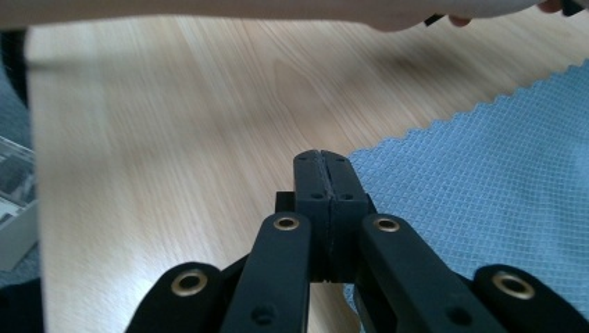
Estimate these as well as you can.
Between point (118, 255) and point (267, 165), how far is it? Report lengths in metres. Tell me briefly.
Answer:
In the real scene, point (267, 165) and point (118, 255) are separated by 0.076 m, point to point.
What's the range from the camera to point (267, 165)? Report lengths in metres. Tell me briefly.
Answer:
The distance between the lens and point (267, 165) is 0.152 m.
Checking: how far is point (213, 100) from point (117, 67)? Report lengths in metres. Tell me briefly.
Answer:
The estimated distance from point (117, 67) to point (213, 100) is 0.066 m.
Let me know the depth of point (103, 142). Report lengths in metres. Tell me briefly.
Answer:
Relative to the camera, point (103, 142) sits at a depth of 0.153 m.
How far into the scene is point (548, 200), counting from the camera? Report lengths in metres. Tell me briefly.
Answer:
Point (548, 200) sits 0.143 m from the camera.
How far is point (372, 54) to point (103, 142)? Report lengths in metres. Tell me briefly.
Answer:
The direct distance between point (372, 54) and point (103, 142) works out to 0.171 m.
